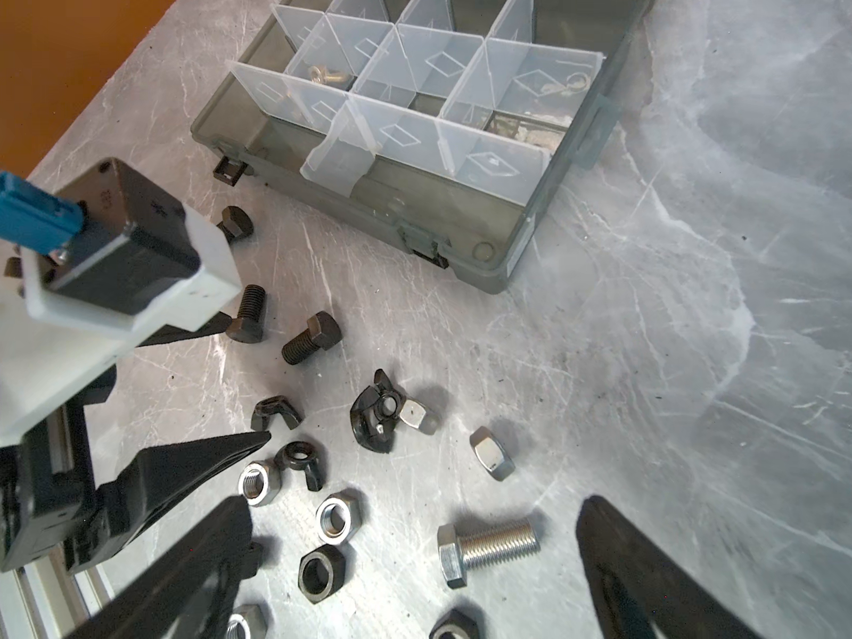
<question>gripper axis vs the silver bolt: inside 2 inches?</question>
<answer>nope</answer>
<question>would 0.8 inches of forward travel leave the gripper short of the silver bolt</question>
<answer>yep</answer>
